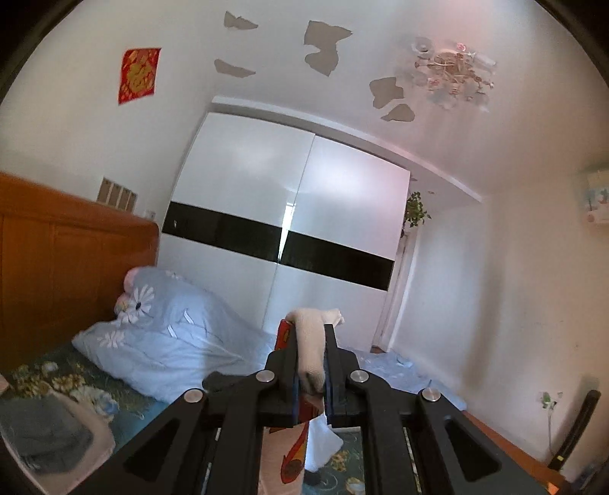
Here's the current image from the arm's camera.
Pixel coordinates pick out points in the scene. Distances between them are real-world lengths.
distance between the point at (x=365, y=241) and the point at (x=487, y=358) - 1.80 m.
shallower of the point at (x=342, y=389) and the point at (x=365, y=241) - The point at (x=342, y=389).
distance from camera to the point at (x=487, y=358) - 1.74 m.
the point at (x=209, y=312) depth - 1.12 m.
